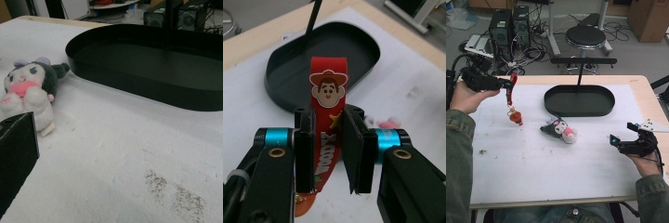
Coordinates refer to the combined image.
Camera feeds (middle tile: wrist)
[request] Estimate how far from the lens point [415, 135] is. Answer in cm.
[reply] 41.3cm
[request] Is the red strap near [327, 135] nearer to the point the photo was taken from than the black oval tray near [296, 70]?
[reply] Yes
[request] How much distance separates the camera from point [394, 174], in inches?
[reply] 2.5in
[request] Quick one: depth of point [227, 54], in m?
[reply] 0.390m
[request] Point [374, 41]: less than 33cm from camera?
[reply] No
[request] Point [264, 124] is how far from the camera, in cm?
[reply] 32.1cm
